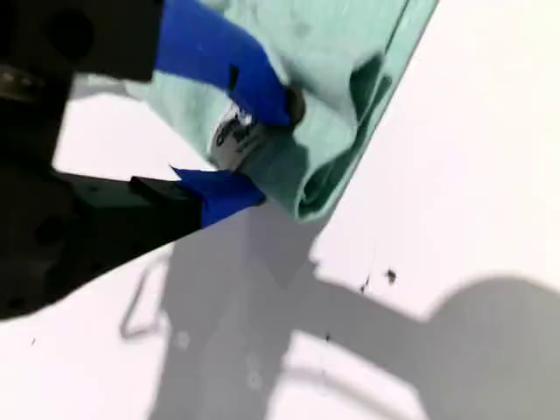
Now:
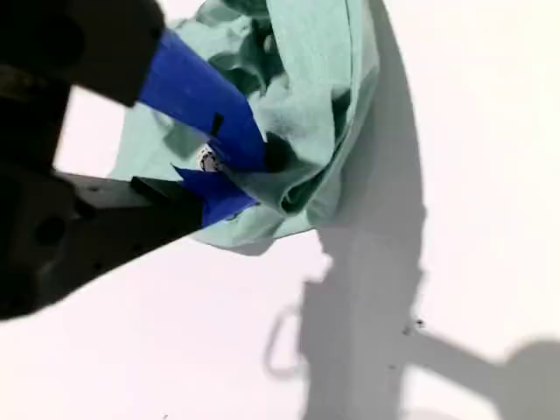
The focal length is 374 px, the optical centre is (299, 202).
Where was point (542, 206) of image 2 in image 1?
out of view
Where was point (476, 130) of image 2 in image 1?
out of view
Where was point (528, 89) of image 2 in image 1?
out of view
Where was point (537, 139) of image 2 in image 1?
out of view
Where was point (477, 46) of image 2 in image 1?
out of view
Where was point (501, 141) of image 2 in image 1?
out of view
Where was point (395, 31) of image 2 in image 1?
out of view
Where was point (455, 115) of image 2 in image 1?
out of view
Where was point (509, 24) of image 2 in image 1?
out of view
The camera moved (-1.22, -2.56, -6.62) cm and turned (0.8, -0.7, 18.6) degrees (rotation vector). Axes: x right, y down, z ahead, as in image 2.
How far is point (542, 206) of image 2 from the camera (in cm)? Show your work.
In image 1: out of view, so can't triangulate
Depth ≈ 12.8 cm
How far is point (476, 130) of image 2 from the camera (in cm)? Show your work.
In image 1: out of view, so can't triangulate
Depth ≈ 13.8 cm
